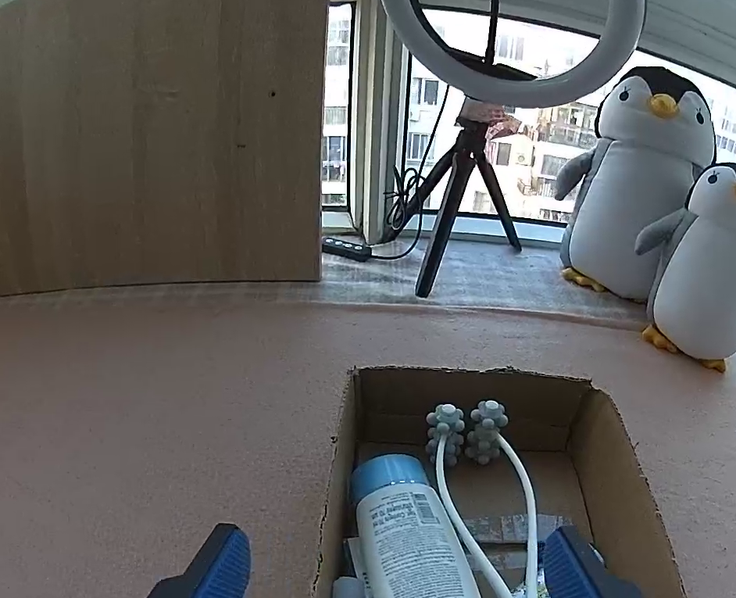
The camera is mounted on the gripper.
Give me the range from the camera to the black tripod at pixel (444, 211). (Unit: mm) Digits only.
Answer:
490
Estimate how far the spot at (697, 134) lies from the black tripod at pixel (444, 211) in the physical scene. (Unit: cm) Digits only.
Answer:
30.2
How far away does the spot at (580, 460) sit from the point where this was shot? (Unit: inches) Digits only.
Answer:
11.3
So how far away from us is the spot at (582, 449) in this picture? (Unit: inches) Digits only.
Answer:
11.3
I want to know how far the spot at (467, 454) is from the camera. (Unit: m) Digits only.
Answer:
0.291
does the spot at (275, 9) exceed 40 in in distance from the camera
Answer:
No
